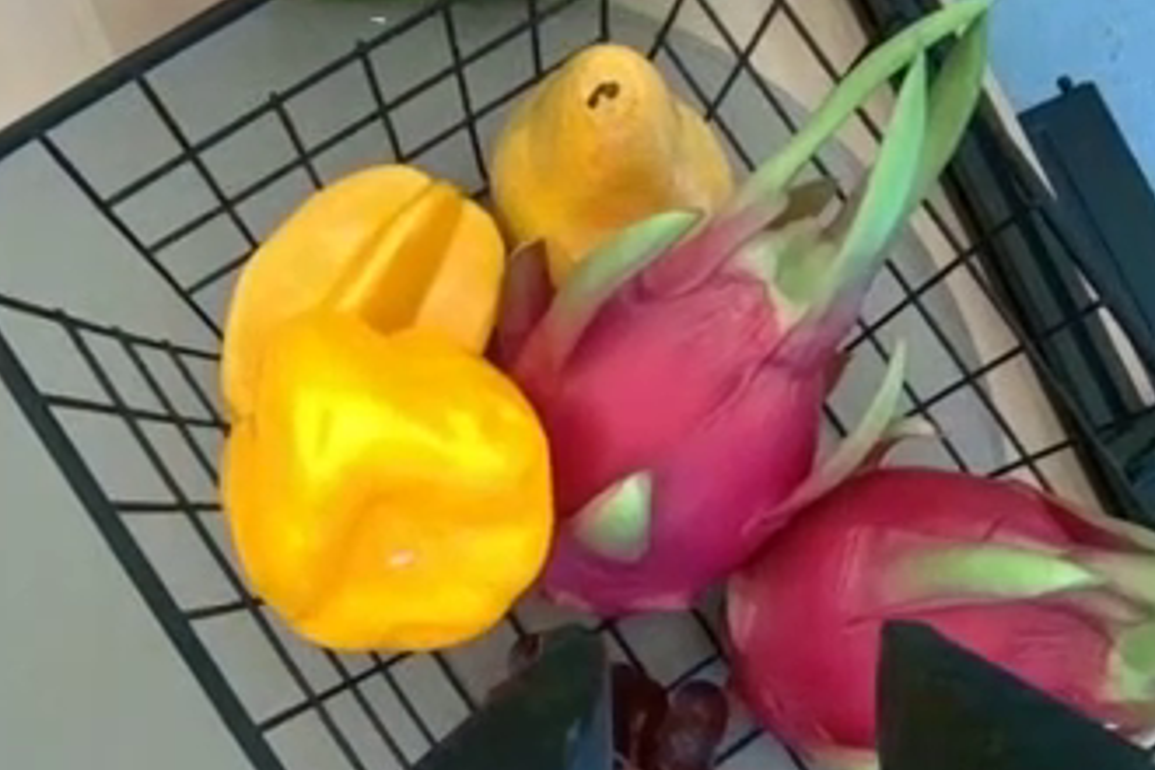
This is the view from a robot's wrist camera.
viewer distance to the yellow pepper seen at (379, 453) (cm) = 24
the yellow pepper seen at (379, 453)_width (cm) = 8
